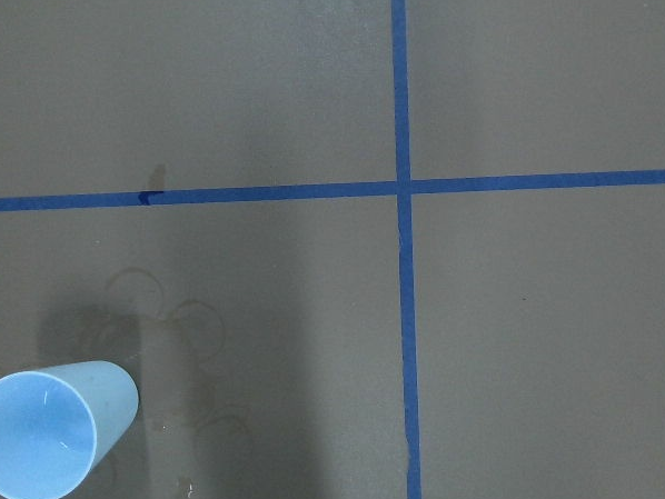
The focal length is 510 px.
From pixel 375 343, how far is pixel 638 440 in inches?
7.91

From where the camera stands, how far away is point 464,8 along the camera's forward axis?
36.7 cm

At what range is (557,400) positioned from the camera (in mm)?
364

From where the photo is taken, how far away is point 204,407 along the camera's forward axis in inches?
14.81

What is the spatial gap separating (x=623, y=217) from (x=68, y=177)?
0.403 metres

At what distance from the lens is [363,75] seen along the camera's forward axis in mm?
371

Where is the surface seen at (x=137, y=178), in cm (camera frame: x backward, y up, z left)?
(-37.8, 5.2, 14.3)

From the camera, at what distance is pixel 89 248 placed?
0.380 meters

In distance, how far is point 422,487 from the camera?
36.8 cm

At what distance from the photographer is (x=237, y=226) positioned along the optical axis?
14.75 inches

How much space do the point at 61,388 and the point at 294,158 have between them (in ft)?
0.763

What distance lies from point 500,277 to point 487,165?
0.266 ft

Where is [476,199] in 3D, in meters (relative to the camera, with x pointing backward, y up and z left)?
(-0.367, 0.036, -0.103)

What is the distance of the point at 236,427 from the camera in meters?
0.375

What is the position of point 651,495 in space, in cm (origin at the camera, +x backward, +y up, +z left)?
(-36.1, -17.7, -22.9)

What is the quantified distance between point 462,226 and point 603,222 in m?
0.100

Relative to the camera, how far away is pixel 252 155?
0.374 m

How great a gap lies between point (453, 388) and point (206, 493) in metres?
0.197
